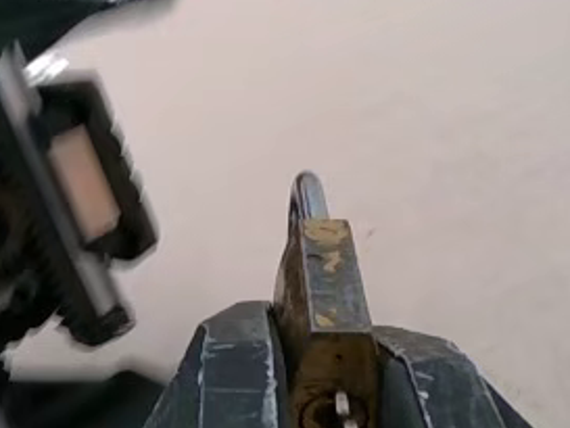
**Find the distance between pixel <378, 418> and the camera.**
around 8.4 cm

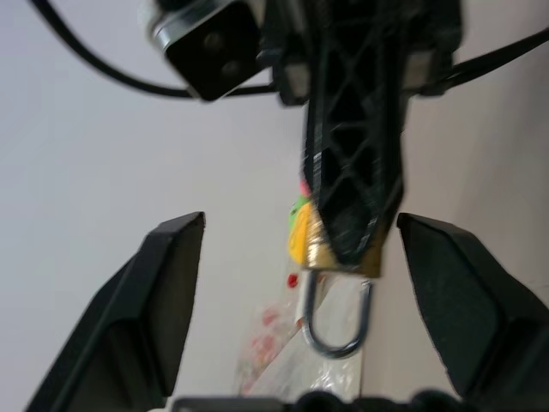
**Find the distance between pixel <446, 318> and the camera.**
around 7.8 cm

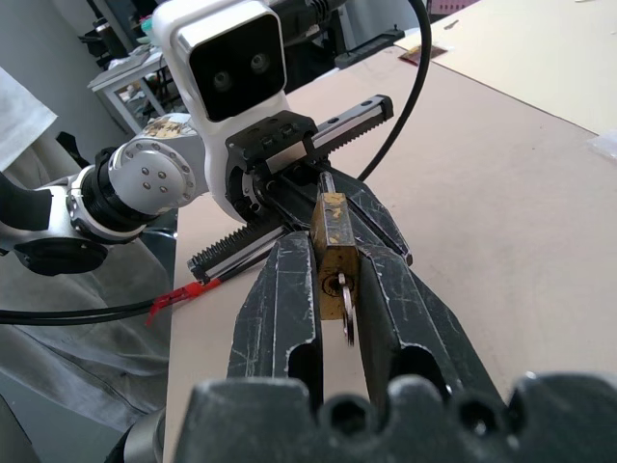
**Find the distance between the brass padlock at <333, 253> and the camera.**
around 8.5 cm

